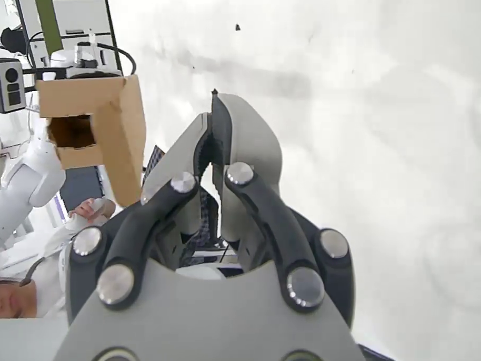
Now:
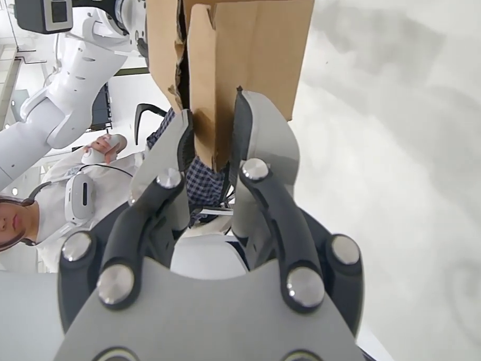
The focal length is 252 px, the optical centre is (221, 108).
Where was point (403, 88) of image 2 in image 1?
[259, 89]
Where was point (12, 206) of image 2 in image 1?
[9, 286]
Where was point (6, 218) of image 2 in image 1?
[2, 299]
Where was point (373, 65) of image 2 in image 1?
[242, 80]
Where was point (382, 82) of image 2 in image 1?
[250, 90]
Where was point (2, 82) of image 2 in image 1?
out of view
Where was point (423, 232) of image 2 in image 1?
[305, 185]
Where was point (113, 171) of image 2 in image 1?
hidden
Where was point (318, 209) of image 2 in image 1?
hidden
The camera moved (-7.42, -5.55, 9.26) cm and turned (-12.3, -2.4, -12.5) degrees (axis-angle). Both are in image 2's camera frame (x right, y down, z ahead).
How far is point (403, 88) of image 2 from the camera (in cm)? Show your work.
Same point in image 1: (259, 89)
Lens distortion: too large to triangulate
Depth by eye ≈ 18.4 cm
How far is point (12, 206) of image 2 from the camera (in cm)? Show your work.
Same point in image 1: (9, 286)
Lens distortion: too large to triangulate
Depth by eye ≈ 65.9 cm
